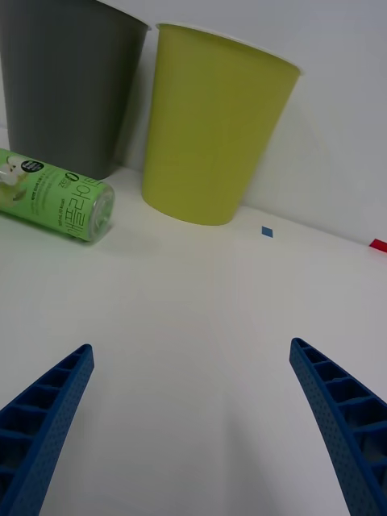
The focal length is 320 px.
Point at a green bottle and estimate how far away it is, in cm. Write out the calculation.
Pixel: (39, 192)
Endpoints: (41, 224), (59, 169)
Apparent size = sqrt((59 - 41)^2 + (224 - 169)^2) = 58 px
Real size: about 5.9 cm
Distance from the camera = focal length * real size / apparent size = 320 * 5.9 / 58 = 32.6 cm
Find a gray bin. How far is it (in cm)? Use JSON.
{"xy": [68, 85], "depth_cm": 40.3}
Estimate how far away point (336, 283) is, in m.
0.430
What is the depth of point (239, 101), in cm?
37.7
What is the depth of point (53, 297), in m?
0.255
